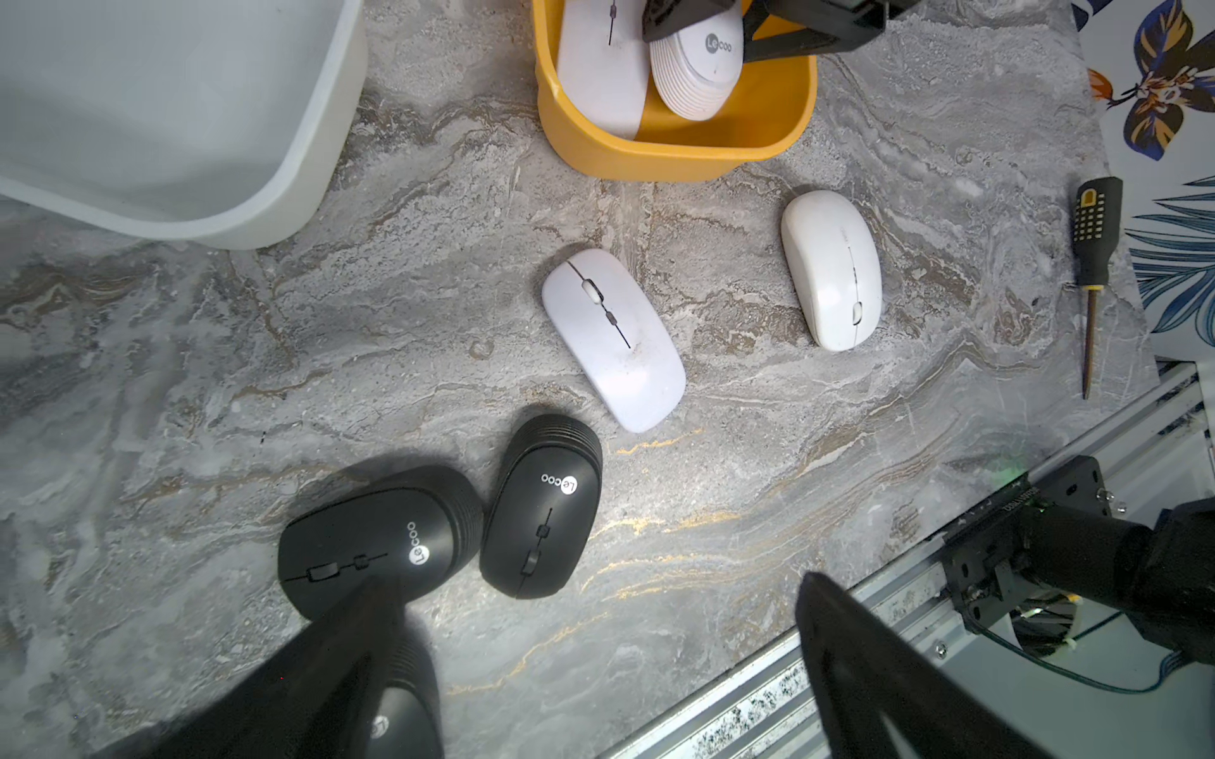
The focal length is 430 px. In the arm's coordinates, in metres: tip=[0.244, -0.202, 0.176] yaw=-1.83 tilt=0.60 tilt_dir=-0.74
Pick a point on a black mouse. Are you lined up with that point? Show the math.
Black mouse: at (546, 504)
Going straight down, the gripper lands at: (525, 479)
Offset right in the picture ≈ 0.012 m
Offset up in the picture ≈ -0.012 m
Picture right, in the arm's axes = (cos(yaw), sin(yaw)) = (cos(-1.83), sin(-1.83)) = (-0.256, -0.967)
Picture up, in the arm's axes = (-sin(yaw), cos(yaw)) = (0.967, -0.256)
Move = offset right * picture right + offset up * picture up = 0.012 * (-0.256, -0.967) + (-0.012) * (0.967, -0.256) = (-0.015, -0.009) m
New position = tip + move = (0.244, -0.202) + (-0.015, -0.009) = (0.229, -0.211) m
Distance to move = sqrt((-0.015)^2 + (-0.009)^2) = 0.017 m
Lined up (within 0.02 m)? 0.017 < 0.02, so yes
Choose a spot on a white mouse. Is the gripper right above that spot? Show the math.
White mouse: at (601, 312)
Going straight down, the gripper lands at: (525, 479)
Offset right in the picture ≈ 0.044 m
Offset up in the picture ≈ 0.087 m
Picture right, in the arm's axes = (cos(yaw), sin(yaw)) = (cos(-1.83), sin(-1.83)) = (-0.256, -0.967)
Picture up, in the arm's axes = (-sin(yaw), cos(yaw)) = (0.967, -0.256)
Move = offset right * picture right + offset up * picture up = 0.044 * (-0.256, -0.967) + 0.087 * (0.967, -0.256) = (0.073, -0.065) m
New position = tip + move = (0.244, -0.202) + (0.073, -0.065) = (0.317, -0.267) m
Distance to move = sqrt(0.073^2 + (-0.065)^2) = 0.098 m
Lined up (within 0.02 m)? 0.098 >= 0.02, so no
